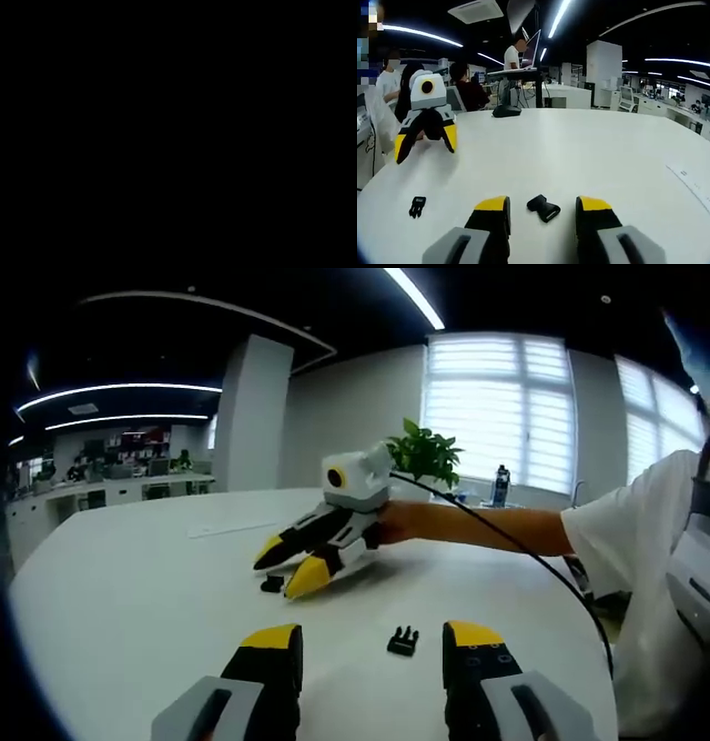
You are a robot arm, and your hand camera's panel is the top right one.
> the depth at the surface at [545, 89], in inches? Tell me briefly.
The estimated depth of the surface at [545, 89] from the camera is 72.4in.
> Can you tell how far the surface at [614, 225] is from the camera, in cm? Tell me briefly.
Seen from the camera, the surface at [614, 225] lies at a depth of 5.6cm.
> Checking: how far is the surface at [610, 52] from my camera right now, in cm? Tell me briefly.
Relative to the camera, the surface at [610, 52] sits at a depth of 357.7cm.
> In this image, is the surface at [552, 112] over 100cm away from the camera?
nope
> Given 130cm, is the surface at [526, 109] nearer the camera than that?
yep
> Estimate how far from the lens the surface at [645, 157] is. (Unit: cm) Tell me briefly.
The camera sees the surface at [645, 157] at a depth of 18.6cm.
